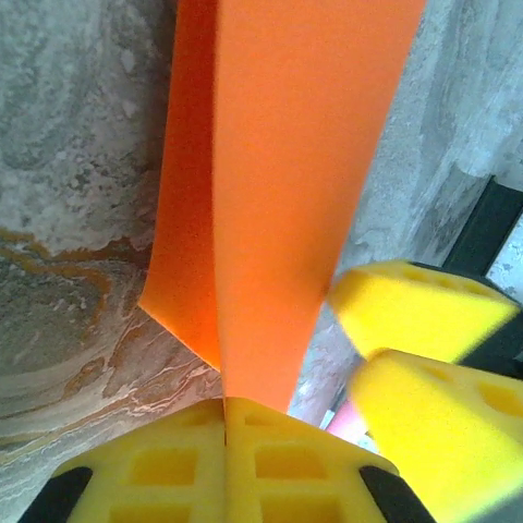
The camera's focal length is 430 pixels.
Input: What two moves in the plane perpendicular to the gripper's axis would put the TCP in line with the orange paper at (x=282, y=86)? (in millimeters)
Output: Move 12 millimeters right and 66 millimeters up.
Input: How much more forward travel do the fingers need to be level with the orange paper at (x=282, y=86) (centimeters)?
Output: Approx. 2.5 centimeters.
